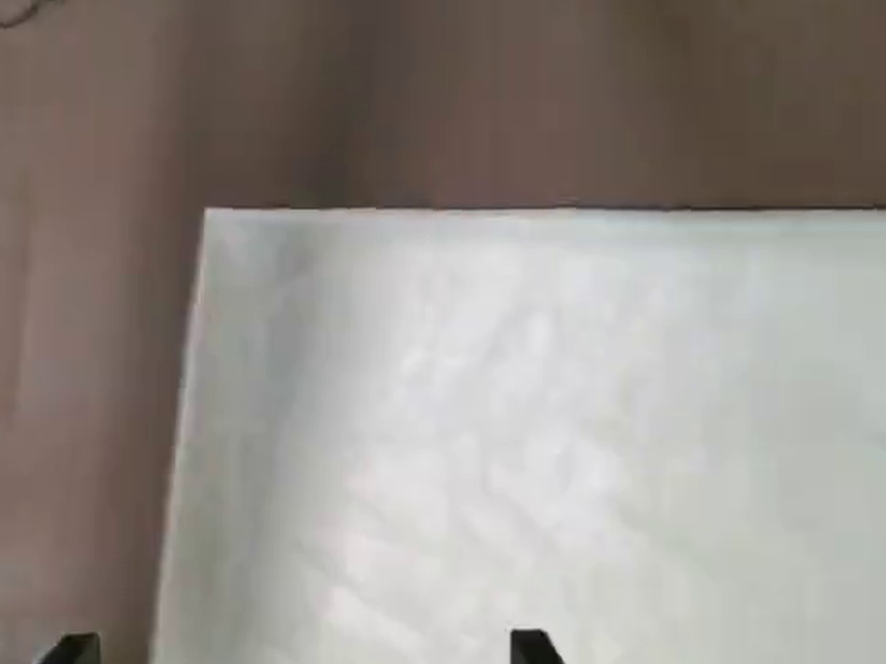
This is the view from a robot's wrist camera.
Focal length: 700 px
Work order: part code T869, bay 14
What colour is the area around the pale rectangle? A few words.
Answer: Dull brown
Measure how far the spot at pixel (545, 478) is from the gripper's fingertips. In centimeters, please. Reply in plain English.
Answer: The spot at pixel (545, 478) lies roughly 29.2 cm from the fingertips.
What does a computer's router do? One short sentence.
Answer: A router passes data between networks, such as a home network and the internet.
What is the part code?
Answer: The part code is T869.
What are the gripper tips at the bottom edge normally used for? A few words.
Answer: Gripping and holding objects
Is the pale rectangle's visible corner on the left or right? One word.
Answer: Left
